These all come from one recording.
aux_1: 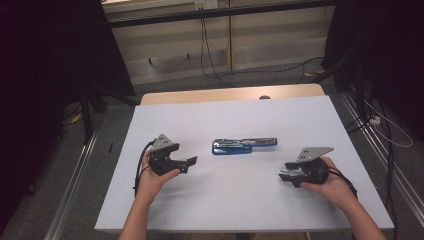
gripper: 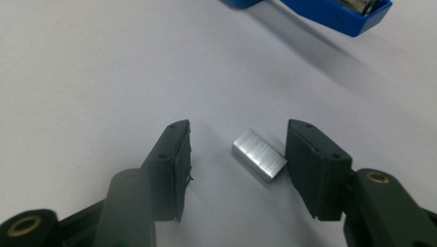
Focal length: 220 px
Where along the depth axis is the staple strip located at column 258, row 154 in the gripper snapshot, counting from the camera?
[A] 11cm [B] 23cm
A
